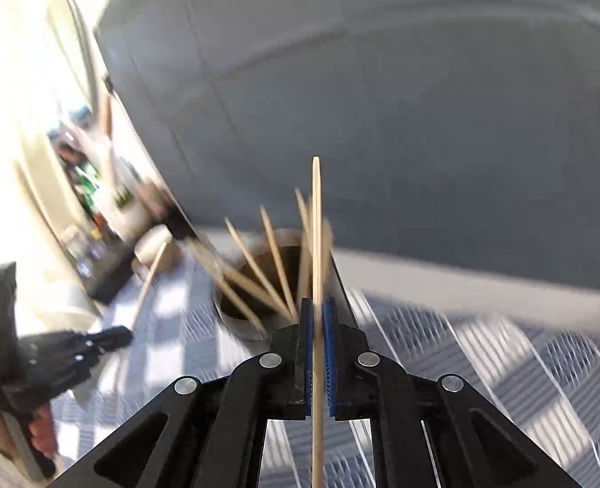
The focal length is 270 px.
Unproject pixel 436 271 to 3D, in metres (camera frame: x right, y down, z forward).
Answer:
(0.184, 0.038, 0.338)

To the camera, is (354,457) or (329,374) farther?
(354,457)

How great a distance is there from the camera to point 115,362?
0.407 metres

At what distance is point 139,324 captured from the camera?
46.9 centimetres

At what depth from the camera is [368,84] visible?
21.9cm

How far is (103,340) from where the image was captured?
7.63 inches

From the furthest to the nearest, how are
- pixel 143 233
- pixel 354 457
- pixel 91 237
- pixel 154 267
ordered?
pixel 91 237 → pixel 143 233 → pixel 154 267 → pixel 354 457

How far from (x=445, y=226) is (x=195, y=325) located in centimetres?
40.3

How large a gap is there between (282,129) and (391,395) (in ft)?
1.033

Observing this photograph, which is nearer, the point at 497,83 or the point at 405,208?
the point at 497,83

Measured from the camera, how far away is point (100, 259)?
64.9 cm

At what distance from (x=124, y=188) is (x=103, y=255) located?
0.215 metres

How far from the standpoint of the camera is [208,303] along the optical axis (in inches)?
17.94

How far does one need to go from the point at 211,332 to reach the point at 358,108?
0.373 metres

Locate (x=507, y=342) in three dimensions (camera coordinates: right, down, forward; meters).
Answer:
(0.234, 0.113, 0.230)

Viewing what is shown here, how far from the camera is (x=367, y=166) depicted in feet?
0.953

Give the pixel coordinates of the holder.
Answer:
[248,326]

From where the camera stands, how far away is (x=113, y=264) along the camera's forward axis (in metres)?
0.585
